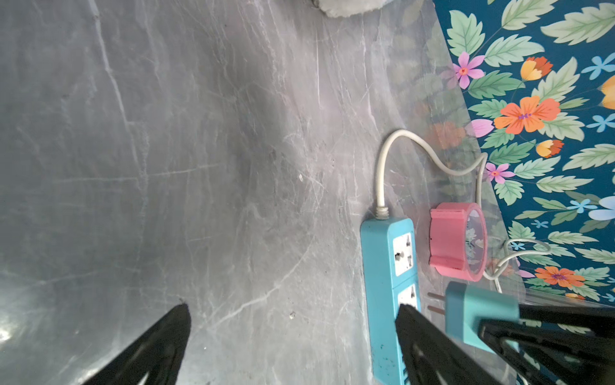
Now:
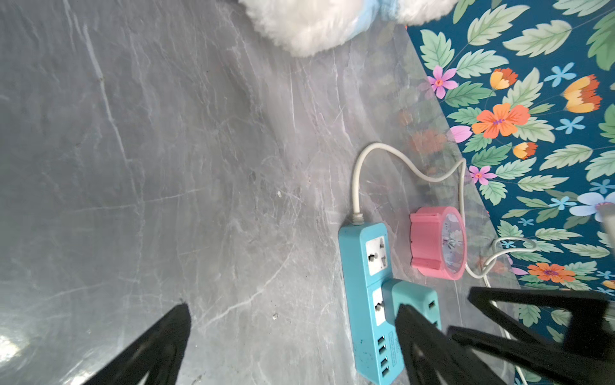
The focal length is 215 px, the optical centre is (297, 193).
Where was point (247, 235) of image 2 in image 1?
[265, 223]
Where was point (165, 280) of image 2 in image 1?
[171, 271]
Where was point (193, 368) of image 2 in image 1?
[201, 373]
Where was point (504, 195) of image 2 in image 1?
[519, 195]
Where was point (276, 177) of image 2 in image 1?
[298, 159]
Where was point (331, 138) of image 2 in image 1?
[356, 120]
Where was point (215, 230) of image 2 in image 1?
[230, 215]
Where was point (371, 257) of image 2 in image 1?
[397, 256]
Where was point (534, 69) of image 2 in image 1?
[572, 59]
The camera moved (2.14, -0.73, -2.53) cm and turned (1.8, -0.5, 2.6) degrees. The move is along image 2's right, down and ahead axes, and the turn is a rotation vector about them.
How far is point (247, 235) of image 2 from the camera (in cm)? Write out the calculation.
Match in image 1: (265, 223)
Lens distortion: small
Corrected for the turn = (265, 223) rotated by (-1.8, 0.5, -2.6) degrees = (268, 231)
Shift in x = 268 − 247 = 21 px
Pixels from centre = 268 − 297 = -29 px
Depth = (focal length × move right − pixels from centre × move ahead) ÷ shift = (215 × 2.14 − (-29) × (-2.53)) ÷ 21 = (460.1 − 73.37) ÷ 21 = 386.73 ÷ 21 = 18.4 cm
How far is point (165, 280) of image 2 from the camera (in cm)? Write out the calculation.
Match in image 1: (171, 271)
Lens distortion: small
Corrected for the turn = (171, 271) rotated by (-1.8, 0.5, -2.6) degrees = (176, 284)
Shift in x = 176 − 165 = 11 px
Pixels from centre = 176 − 297 = -121 px
Depth = (focal length × move right − pixels from centre × move ahead) ÷ shift = (215 × 2.14 − (-121) × (-2.53)) ÷ 11 = (460.1 − 306.13) ÷ 11 = 153.97 ÷ 11 = 14.0 cm
